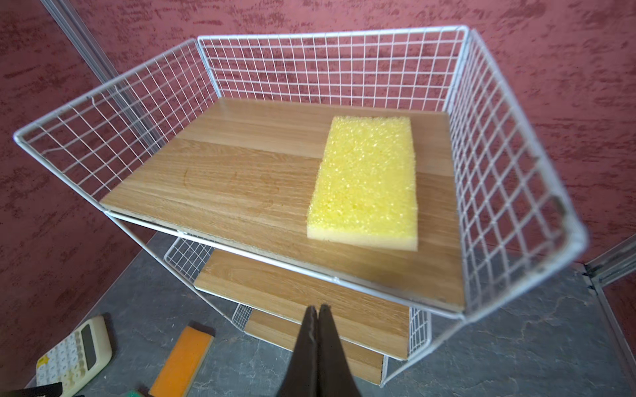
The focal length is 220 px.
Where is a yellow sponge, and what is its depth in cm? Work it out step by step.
Position in the image: (363, 207)
Opposite edges: (316, 182), (415, 184)
Apparent span = sqrt((415 - 316)^2 + (184 - 182)^2) = 99 px
Physical span ≈ 6.4 cm
Depth = focal length * physical span / apparent span = 220 * 6.4 / 99 = 14.2 cm
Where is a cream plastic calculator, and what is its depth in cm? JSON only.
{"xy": [78, 357], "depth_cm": 48.4}
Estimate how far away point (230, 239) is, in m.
0.16
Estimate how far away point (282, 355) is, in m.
0.47
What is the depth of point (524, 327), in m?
0.45
